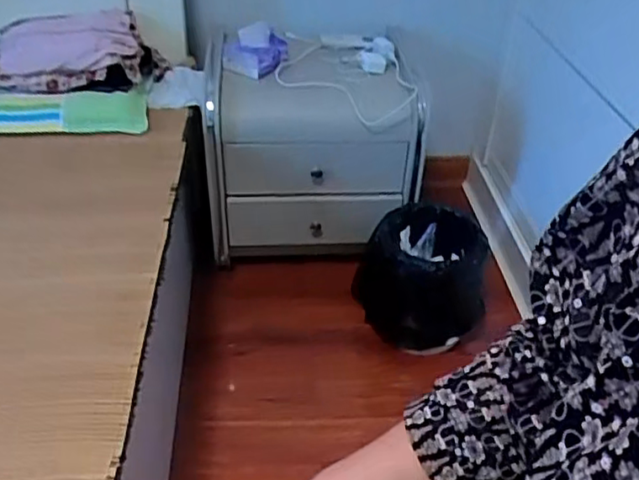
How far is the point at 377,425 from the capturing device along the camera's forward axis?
123.2cm

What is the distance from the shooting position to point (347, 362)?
4.462 feet

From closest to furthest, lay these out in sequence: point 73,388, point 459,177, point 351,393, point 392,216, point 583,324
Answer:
1. point 583,324
2. point 73,388
3. point 351,393
4. point 392,216
5. point 459,177

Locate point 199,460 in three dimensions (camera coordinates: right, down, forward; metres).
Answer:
(-0.218, 0.400, 1.157)

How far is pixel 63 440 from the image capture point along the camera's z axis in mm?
714

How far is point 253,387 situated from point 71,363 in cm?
57.9

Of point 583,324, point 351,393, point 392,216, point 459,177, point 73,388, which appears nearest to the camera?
point 583,324

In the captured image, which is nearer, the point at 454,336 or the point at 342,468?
the point at 342,468

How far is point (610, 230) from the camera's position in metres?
0.30

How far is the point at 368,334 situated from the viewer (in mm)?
1419

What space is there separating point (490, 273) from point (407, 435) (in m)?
0.99

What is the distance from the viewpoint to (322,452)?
123.8cm

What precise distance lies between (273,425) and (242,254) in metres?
0.46

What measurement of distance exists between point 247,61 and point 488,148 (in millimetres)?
794

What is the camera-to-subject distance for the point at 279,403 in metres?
1.29

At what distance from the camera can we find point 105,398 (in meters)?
0.76

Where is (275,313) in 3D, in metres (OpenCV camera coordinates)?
(-0.104, 0.174, 1.502)

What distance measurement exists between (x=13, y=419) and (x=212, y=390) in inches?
24.37

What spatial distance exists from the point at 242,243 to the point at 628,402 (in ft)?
4.31

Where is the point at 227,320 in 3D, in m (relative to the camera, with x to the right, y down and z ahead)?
(-0.215, 0.188, 1.488)

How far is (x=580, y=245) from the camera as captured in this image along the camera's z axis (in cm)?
33.3

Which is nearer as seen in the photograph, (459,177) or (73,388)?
(73,388)
